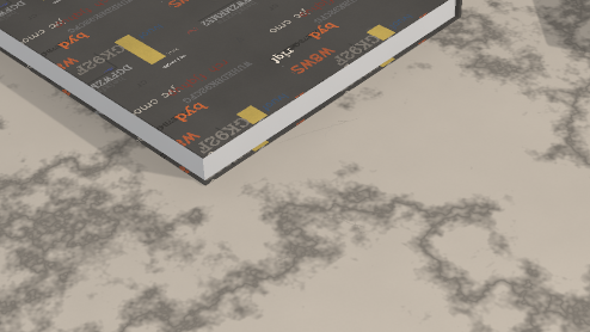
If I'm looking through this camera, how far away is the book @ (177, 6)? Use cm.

~58.4 cm

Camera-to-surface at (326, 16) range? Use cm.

~57.2 cm

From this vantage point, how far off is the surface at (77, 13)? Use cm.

~58.2 cm

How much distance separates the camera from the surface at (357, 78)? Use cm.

~55.7 cm

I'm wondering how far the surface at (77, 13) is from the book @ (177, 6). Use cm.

~4.9 cm

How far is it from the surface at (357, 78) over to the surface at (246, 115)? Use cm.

~6.7 cm

